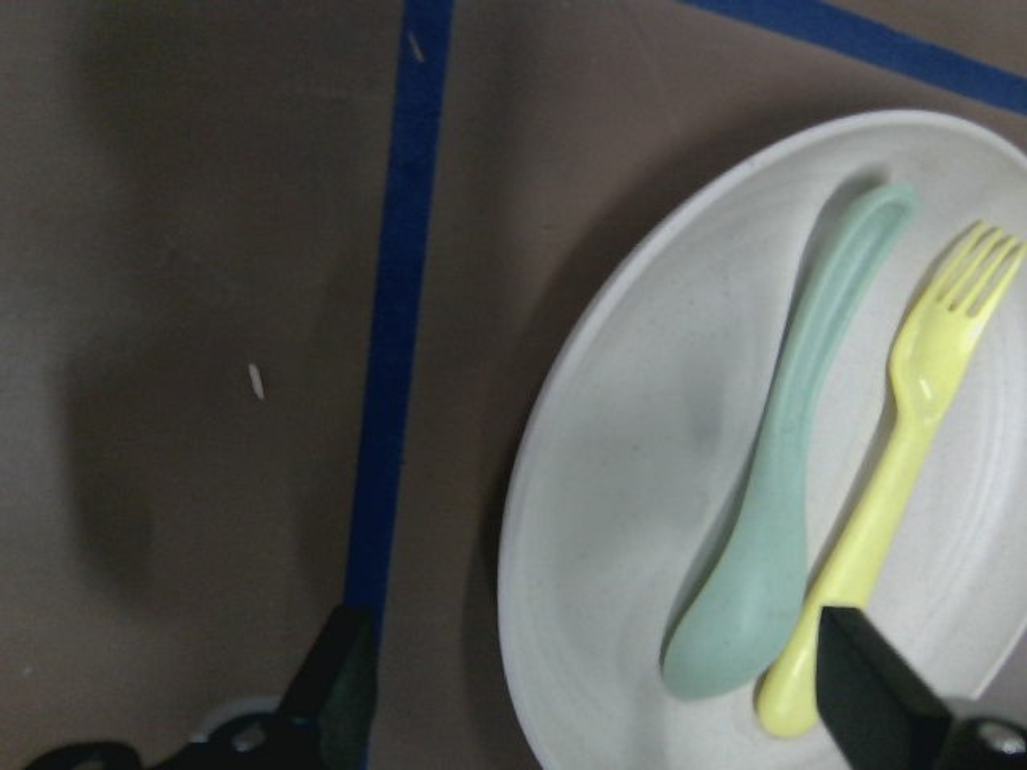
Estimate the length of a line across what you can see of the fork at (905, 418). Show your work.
Real span ≈ 16.5 cm
Edges: (766, 729), (991, 227)
Apparent span = √((991 − 766)² + (729 − 227)²) = 550 px
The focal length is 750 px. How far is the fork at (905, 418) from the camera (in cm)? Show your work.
Distance = focal length × real span ÷ apparent span = 750 × 16.5 ÷ 550 = 22.5 cm
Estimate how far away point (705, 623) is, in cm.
21.0
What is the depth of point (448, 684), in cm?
19.9
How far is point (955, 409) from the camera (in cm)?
23.9
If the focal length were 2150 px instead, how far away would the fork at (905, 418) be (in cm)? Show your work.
Distance = focal length × real span ÷ apparent span = 2150 × 16.5 ÷ 550 = 64.5 cm
